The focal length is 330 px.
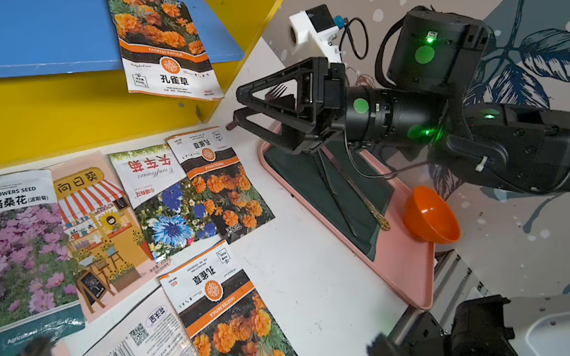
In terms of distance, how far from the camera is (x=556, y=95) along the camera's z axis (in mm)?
646

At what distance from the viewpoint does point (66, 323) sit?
0.915 feet

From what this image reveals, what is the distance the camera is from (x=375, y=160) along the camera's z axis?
791mm

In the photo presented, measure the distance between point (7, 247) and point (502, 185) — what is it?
458mm

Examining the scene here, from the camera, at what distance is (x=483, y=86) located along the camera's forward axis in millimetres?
695

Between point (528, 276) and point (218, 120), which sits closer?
point (218, 120)

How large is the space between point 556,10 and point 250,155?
20.60 inches

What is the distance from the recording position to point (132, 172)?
0.401m

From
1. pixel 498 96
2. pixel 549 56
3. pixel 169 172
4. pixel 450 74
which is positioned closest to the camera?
pixel 450 74

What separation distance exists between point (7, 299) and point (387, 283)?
547 mm

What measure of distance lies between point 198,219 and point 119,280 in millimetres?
130

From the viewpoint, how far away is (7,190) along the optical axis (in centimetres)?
29.1

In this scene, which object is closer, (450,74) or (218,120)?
(450,74)

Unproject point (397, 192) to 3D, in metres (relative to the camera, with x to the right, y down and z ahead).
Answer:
(0.228, 0.027, 0.778)

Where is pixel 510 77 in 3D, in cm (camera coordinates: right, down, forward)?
(37.9, -16.7, 66.9)

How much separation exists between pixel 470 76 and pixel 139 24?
33.6cm

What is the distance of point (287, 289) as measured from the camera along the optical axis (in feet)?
1.554

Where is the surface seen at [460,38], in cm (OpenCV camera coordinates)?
(14.5, -11.3, 31.8)

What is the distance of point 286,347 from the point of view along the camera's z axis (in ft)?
1.379

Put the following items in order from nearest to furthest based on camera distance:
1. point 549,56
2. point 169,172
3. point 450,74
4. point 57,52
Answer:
point 57,52
point 450,74
point 169,172
point 549,56

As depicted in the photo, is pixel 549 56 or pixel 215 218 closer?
pixel 215 218

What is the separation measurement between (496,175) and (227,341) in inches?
12.01

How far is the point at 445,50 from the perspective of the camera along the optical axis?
12.66 inches
